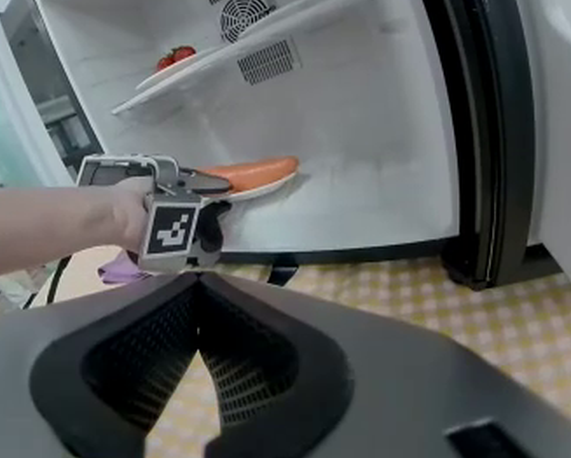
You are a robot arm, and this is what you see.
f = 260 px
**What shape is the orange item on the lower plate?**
It is long and rounded, like a carrot or sausage.

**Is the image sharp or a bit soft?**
The image is a bit soft, with fine details slightly blurred.

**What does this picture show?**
A person's hand is working a hand-held gripper near a plate of food inside an open, mostly empty fridge, seen from another gripper's camera.

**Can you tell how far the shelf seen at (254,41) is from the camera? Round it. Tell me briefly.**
The shelf seen at (254,41) sits about 0.19 metres away.

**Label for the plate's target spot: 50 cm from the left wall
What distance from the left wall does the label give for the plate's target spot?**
The label gives 50 cm.

